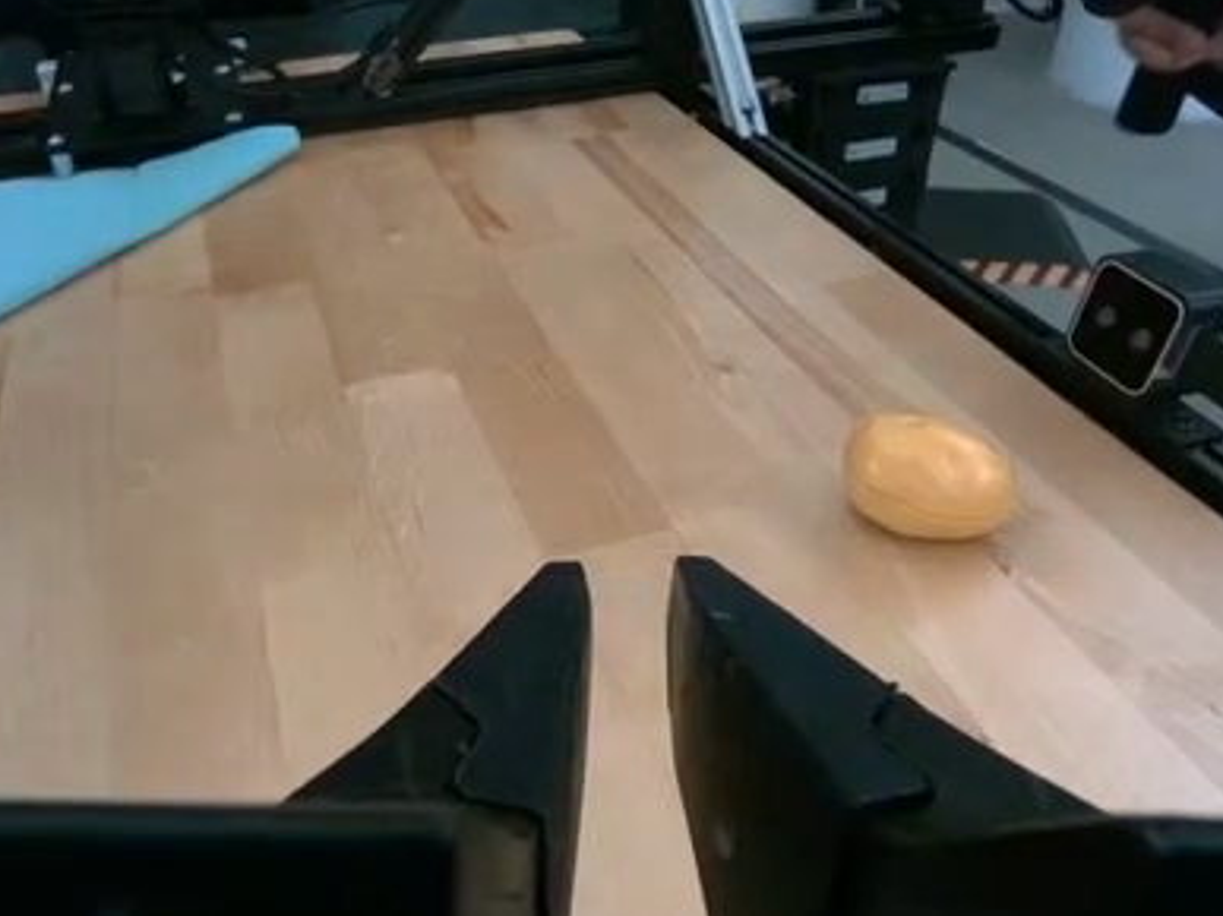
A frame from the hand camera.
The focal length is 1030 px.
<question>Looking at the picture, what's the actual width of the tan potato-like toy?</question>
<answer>Close to 0.053 m.</answer>
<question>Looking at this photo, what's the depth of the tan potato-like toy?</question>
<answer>Roughly 0.336 m.</answer>
